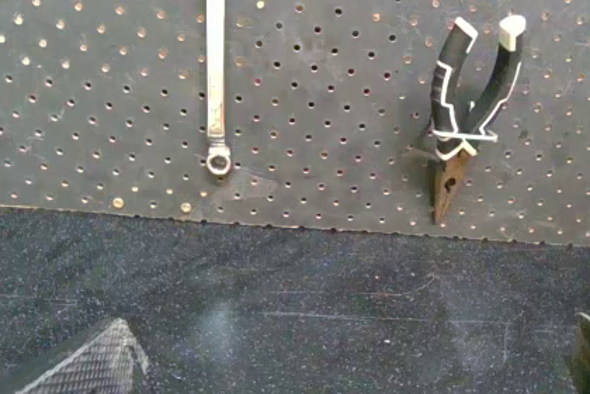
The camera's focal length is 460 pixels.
The lateral move that lines the hand up with the wrench at pixel (215, 48) is 4 inches to the left.
The gap between the jaw tips and the pliers at pixel (462, 118) is about 10 inches.
In the wrist camera frame, the gripper points at the wrench at pixel (215, 48) by going up.
Looking down the gripper's axis, the fingertips are behind the wrench at pixel (215, 48) by 9 inches.
